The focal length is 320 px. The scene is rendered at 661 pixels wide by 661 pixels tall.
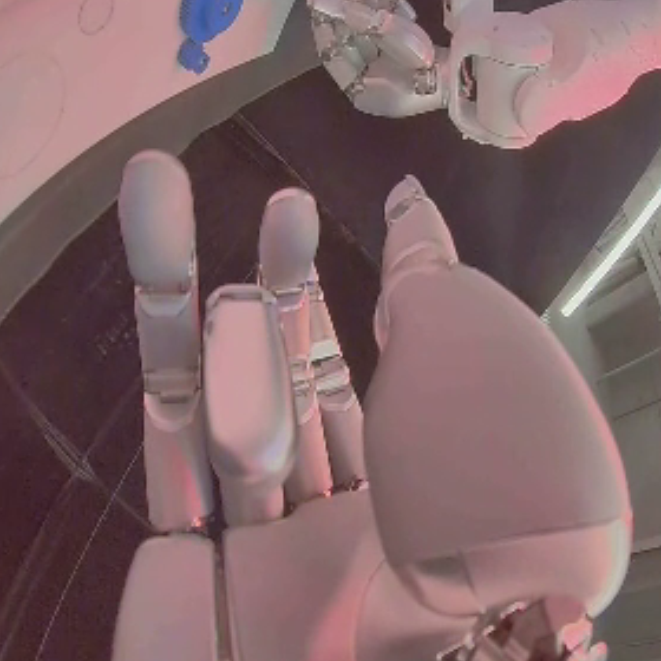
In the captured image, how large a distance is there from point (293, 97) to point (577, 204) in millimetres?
1056

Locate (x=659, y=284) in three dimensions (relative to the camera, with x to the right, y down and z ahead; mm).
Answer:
(2461, -230, 1540)

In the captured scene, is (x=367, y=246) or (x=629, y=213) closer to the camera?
(x=367, y=246)

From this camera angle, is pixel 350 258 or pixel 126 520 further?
pixel 350 258

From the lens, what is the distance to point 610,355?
2.084 m

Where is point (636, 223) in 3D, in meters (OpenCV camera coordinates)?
(2.136, -0.583, 1.501)

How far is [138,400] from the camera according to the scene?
2.174 feet

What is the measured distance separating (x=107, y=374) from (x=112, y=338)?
65mm

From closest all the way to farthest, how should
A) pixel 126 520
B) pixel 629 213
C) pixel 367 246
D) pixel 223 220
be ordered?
1. pixel 126 520
2. pixel 223 220
3. pixel 367 246
4. pixel 629 213

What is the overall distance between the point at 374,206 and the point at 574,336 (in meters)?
2.149

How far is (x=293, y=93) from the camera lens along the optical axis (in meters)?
0.845

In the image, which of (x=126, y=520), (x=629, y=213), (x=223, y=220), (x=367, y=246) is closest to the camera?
(x=126, y=520)

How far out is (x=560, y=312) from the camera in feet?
6.673

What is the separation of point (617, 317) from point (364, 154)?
268.1 cm

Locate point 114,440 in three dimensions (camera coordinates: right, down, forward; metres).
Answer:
(-0.479, 0.196, 0.613)

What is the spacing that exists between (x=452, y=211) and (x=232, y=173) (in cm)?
71.2

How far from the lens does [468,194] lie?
972 millimetres

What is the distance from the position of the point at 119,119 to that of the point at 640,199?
10.794 ft

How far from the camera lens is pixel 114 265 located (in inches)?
27.27

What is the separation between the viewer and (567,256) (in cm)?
101.8

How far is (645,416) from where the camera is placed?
1751 millimetres

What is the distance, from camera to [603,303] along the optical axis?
2.103 metres
